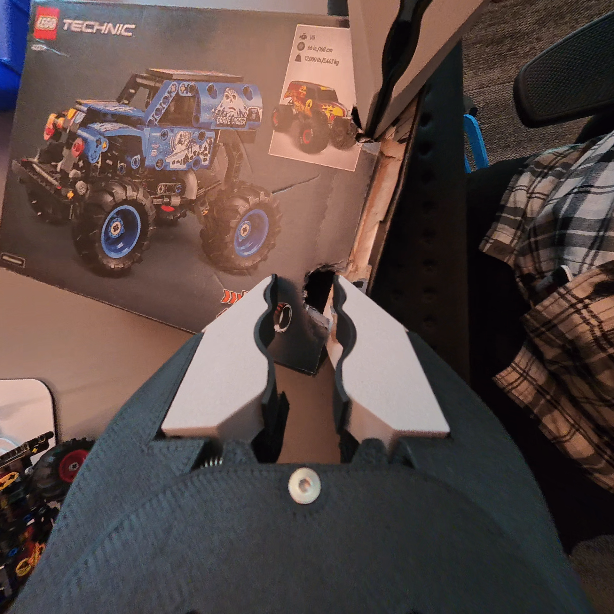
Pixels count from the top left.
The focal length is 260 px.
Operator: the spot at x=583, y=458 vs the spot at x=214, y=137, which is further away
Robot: The spot at x=583, y=458 is the farther one.
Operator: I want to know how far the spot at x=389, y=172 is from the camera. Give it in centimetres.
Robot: Maybe 13.6 cm.
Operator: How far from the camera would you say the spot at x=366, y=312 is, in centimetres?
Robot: 10.3 cm from the camera.
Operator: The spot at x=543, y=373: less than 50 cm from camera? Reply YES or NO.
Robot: YES.
